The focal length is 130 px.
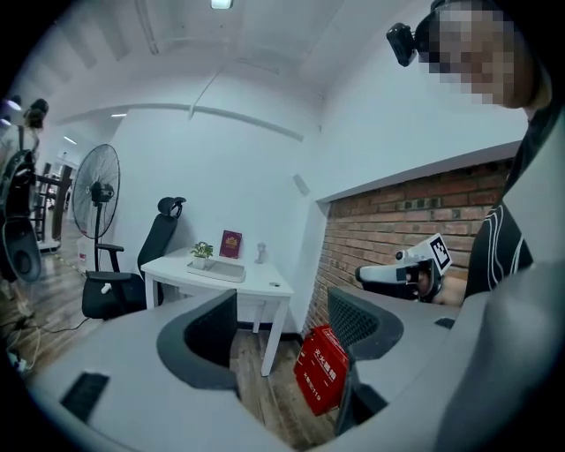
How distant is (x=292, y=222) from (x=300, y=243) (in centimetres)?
22.1

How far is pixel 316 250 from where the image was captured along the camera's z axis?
3.779 feet

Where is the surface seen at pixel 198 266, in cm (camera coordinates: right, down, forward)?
(-44.3, 21.1, 60.9)

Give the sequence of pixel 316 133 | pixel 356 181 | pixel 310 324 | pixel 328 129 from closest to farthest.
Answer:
pixel 356 181
pixel 310 324
pixel 328 129
pixel 316 133

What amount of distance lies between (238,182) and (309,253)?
0.886 metres

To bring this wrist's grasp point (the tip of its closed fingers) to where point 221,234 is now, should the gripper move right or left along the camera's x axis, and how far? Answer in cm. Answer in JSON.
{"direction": "left", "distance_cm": 53.9}

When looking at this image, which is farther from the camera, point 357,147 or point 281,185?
point 281,185

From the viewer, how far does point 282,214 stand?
1231 mm

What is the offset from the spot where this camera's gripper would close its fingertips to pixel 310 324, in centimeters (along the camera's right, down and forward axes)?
(22.9, 82.1, 89.8)

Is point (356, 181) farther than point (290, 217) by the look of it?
No

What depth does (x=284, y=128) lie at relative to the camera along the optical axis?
3.910 feet

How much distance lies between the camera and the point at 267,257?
3.888ft

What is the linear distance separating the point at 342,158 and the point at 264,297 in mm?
1051

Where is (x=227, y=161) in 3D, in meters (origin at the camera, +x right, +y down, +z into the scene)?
(-0.506, -0.577, 1.086)

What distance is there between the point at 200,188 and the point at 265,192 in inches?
22.53

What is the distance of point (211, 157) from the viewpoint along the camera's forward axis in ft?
3.420

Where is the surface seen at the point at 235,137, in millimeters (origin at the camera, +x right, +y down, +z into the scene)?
(-461, -849, 1100)

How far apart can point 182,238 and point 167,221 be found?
0.320 m

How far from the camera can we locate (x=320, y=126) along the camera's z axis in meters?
1.317

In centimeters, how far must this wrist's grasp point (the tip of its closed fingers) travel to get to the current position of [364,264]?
77.3

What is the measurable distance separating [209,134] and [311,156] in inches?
40.02

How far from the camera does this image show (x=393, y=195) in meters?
0.595

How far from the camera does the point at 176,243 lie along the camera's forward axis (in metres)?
0.959

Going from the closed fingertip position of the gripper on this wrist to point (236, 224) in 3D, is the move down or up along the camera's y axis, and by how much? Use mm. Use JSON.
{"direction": "up", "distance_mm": 62}

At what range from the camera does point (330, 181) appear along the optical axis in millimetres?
992

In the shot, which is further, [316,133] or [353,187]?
[316,133]

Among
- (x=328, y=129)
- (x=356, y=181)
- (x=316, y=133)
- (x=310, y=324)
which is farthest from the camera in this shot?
(x=316, y=133)
